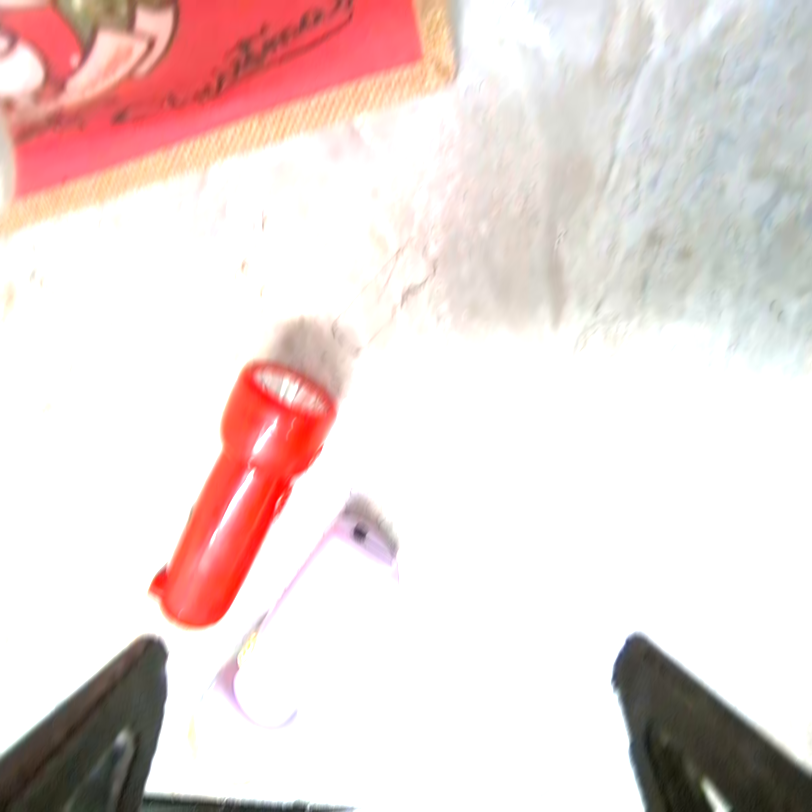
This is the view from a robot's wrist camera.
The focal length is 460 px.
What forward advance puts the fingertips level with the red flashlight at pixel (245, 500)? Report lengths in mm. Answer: 94 mm
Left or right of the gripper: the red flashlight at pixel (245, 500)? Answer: left
